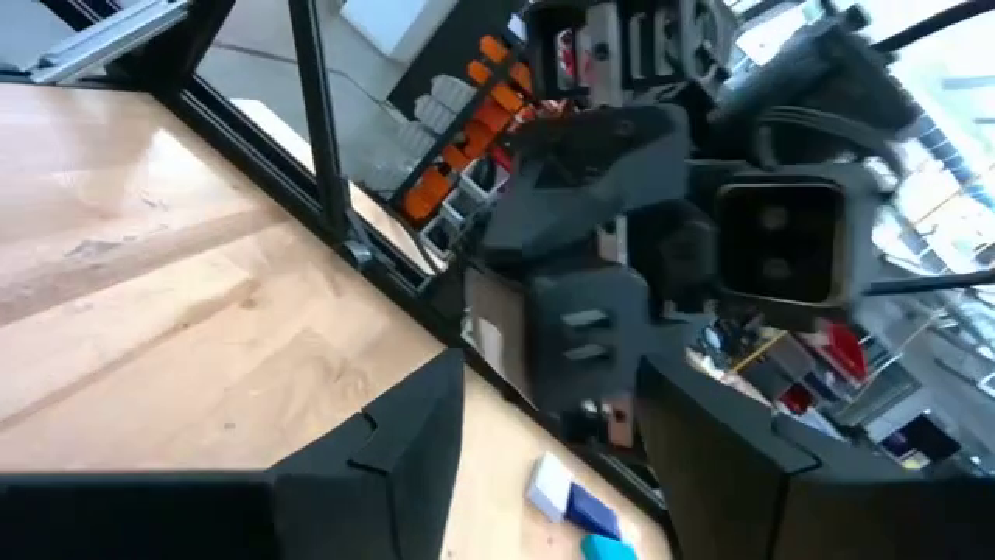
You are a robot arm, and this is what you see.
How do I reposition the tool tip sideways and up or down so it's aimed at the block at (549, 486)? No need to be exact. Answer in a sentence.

Shift it 34 mm right and 271 mm down.

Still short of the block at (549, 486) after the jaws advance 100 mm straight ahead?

Yes

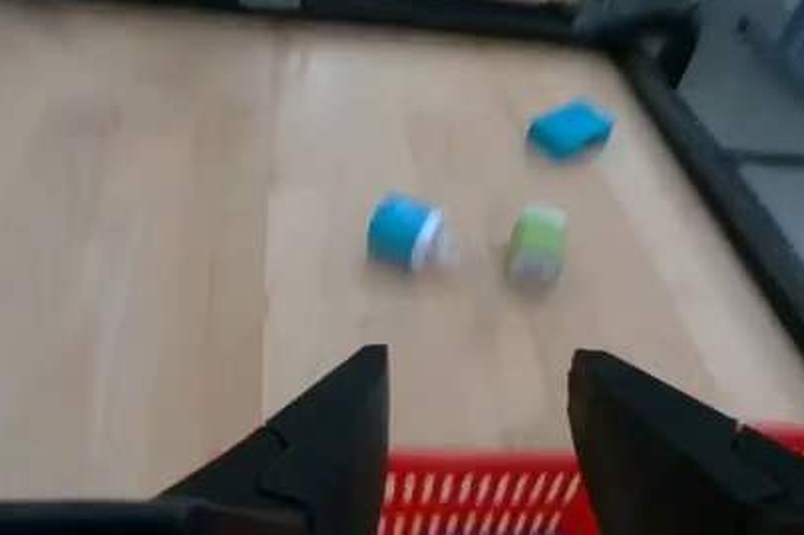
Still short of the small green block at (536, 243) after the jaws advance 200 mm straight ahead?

Yes

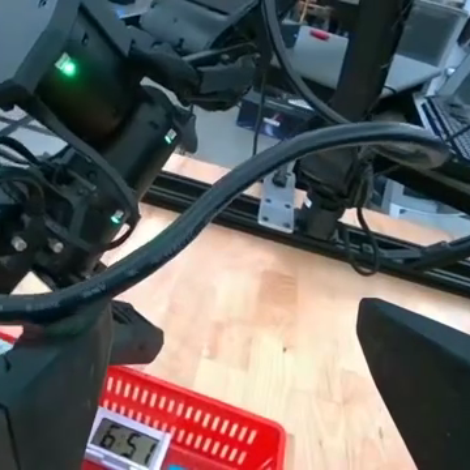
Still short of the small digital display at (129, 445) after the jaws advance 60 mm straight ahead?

Yes

